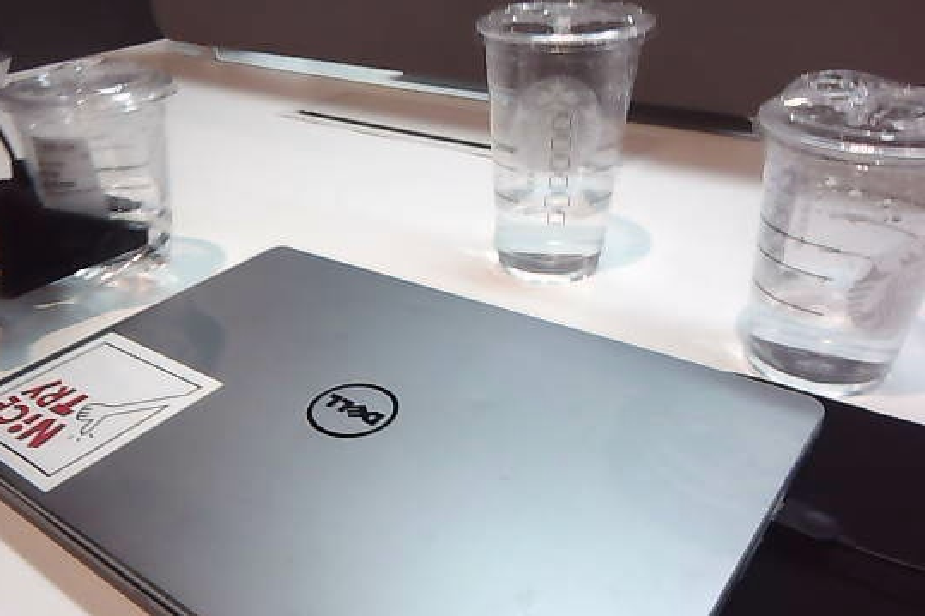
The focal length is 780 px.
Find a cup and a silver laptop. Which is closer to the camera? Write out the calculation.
Cup: at (560, 57), depth: about 39.9 cm
Silver laptop: at (515, 507), depth: about 28.2 cm
Comparison: 28.2 < 39.9
Answer: silver laptop
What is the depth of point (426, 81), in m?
0.881
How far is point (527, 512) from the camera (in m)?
0.279
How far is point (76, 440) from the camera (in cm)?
33.2
